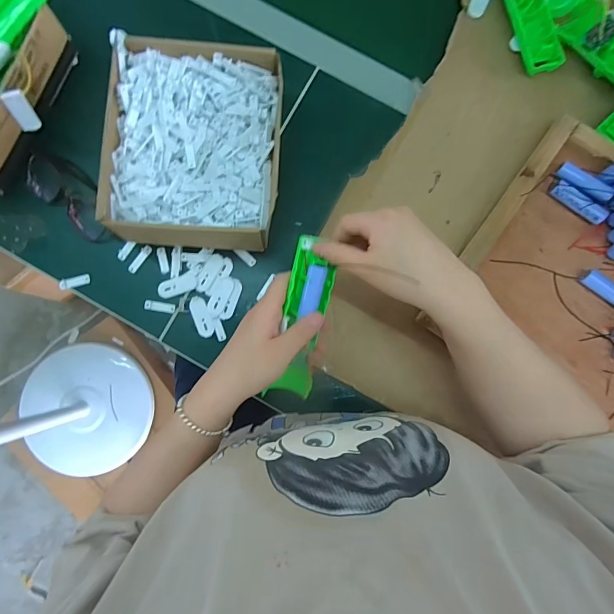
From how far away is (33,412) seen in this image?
0.992 meters

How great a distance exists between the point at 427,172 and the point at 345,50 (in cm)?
19.5

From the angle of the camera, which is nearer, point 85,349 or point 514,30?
point 514,30

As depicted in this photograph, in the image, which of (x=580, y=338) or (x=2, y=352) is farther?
(x=2, y=352)

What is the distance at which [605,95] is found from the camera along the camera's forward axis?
1.617ft

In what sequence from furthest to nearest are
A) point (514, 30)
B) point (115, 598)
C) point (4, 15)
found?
1. point (514, 30)
2. point (4, 15)
3. point (115, 598)

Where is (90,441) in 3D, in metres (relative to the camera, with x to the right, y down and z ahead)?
(-0.592, 0.368, 0.988)

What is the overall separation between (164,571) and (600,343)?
19.59 inches

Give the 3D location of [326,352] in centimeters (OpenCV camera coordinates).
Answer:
(2.2, 5.6, 45.9)

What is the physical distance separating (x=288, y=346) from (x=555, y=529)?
223mm

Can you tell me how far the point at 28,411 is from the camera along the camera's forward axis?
998mm

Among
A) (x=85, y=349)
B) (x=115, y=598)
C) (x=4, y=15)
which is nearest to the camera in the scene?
(x=115, y=598)

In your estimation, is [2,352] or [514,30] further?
[2,352]

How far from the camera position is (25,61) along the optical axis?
39.8 centimetres

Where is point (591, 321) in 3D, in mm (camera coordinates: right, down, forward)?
(330, 18, 463)

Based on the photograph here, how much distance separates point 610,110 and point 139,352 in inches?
44.03

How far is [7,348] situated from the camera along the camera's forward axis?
44.36 inches

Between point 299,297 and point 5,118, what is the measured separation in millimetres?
377

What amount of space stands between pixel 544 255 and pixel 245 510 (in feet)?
1.441

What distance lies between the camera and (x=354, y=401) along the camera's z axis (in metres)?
0.457

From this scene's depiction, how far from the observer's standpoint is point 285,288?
1.184 ft

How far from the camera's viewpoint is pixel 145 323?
451mm

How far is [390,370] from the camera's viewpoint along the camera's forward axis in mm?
460
